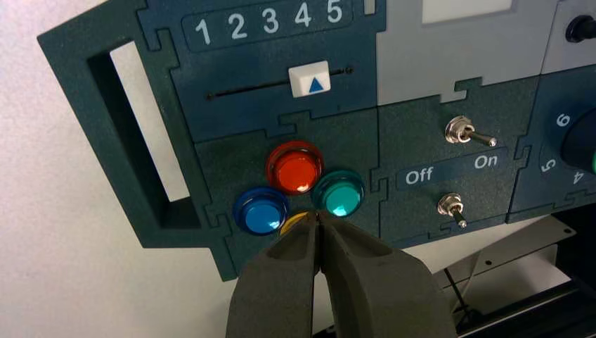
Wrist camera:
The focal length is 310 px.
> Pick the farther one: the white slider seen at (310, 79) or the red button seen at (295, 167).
red button
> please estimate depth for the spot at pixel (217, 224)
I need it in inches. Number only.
7.0
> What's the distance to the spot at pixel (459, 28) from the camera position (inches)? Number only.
6.0
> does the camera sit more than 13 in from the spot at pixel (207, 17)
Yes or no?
no
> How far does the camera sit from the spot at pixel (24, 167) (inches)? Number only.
9.0
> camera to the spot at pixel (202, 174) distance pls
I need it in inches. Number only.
6.4
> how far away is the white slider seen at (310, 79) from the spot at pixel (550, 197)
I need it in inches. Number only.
8.1
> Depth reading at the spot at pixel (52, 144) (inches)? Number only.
8.8
